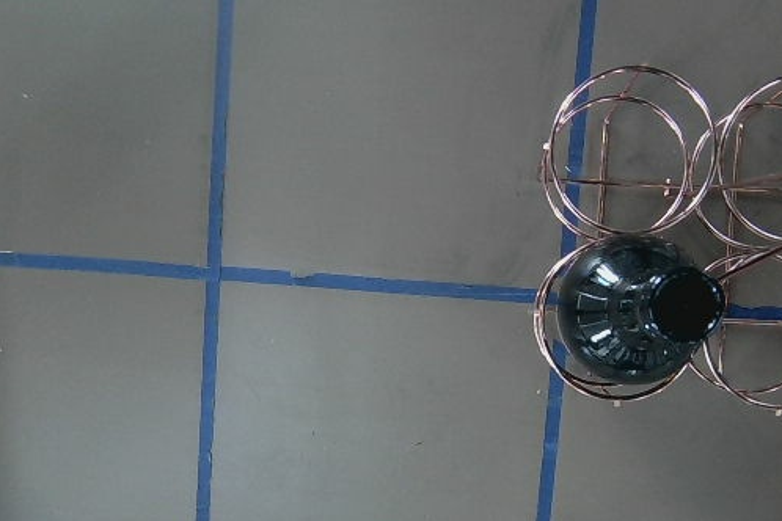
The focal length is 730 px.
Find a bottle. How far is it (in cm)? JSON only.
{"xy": [636, 305], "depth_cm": 25.9}
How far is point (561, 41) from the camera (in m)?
0.48
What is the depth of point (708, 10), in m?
0.47
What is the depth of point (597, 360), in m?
0.34
